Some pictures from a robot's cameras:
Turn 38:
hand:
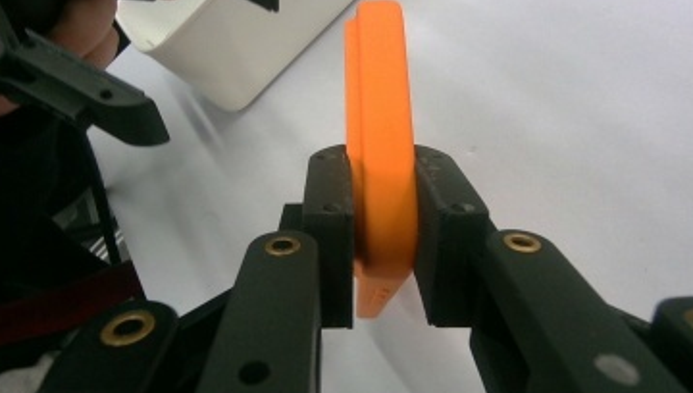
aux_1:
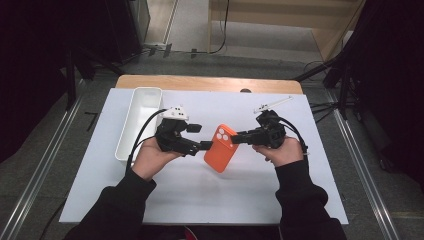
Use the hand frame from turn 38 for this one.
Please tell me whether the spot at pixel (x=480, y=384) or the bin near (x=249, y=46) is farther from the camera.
The bin near (x=249, y=46)

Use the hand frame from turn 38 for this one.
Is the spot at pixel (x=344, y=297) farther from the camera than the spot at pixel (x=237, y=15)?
No

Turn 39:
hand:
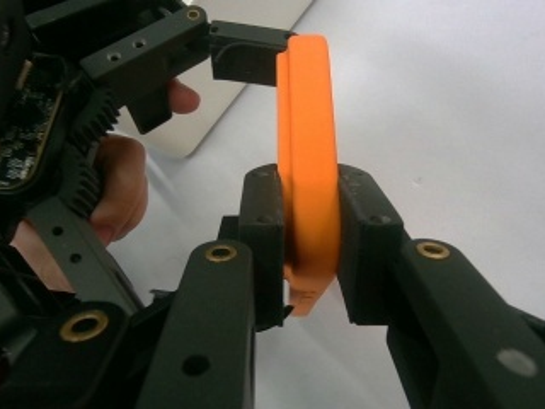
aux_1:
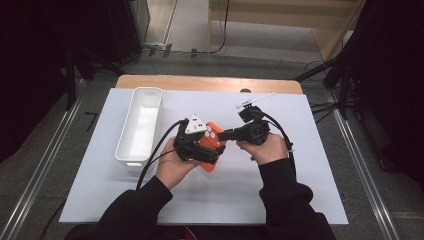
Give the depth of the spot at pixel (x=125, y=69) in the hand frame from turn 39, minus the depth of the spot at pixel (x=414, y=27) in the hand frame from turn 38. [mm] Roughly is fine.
-183 mm

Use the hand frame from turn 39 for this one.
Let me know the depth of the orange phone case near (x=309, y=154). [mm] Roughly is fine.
85 mm

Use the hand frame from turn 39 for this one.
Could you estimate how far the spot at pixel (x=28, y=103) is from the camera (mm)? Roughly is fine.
118 mm

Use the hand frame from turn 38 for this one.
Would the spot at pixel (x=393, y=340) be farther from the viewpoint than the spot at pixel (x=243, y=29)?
No

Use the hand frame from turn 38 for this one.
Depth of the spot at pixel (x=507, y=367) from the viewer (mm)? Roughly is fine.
70 mm

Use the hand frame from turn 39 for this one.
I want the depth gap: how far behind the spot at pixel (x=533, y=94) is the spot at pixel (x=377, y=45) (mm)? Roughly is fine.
62 mm

